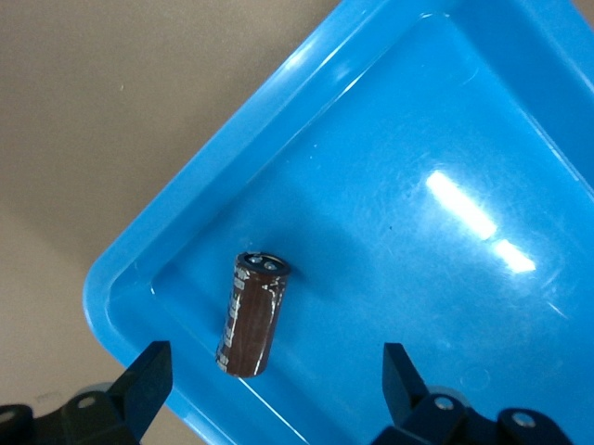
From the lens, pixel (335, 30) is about 6 inches away.
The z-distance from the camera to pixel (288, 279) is 8 inches.
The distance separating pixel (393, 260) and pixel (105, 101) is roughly 7 inches.
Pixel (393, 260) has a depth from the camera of 8 inches.
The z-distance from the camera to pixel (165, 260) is 8 inches.
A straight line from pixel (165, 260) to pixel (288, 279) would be 3 inches long.
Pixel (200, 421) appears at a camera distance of 8 inches.
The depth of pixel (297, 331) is 8 inches.
